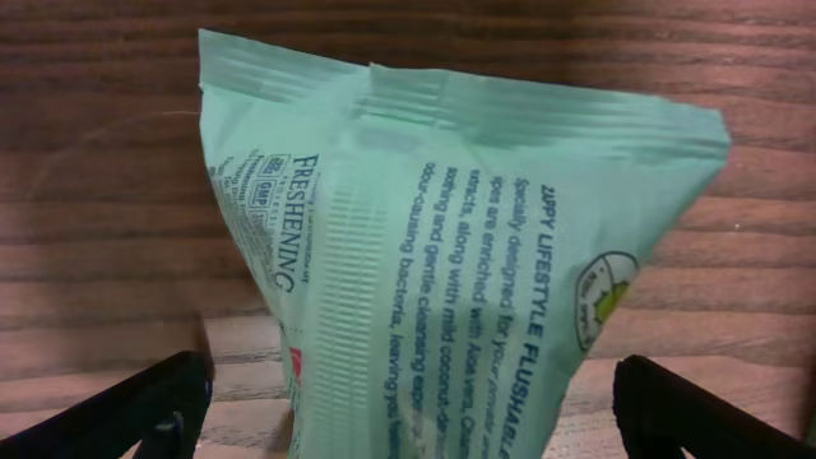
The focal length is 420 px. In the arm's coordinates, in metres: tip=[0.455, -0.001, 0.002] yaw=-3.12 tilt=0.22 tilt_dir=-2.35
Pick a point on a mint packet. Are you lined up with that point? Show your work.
Mint packet: pixel (435, 274)
Where the gripper would land: (398, 343)
Error right in the image ≈ 0.000 m
Error up in the image ≈ 0.038 m
Image right, in the arm's axes = (cos(yaw), sin(yaw)) = (cos(-3.12), sin(-3.12)) = (-1.000, -0.022)
Image up, in the arm's axes = (-sin(yaw), cos(yaw)) = (0.022, -1.000)
Move = error right × image right + error up × image up = 0.000 × (-1.000, -0.022) + 0.038 × (0.022, -1.000) = (0.001, -0.038) m
Goal = tip + move = (0.455, -0.001) + (0.001, -0.038) = (0.456, -0.039) m
Length of the move = √(0.001² + (-0.038)²) = 0.038 m
Lined up (within 0.02 m)? 0.038 ≥ 0.02, so no
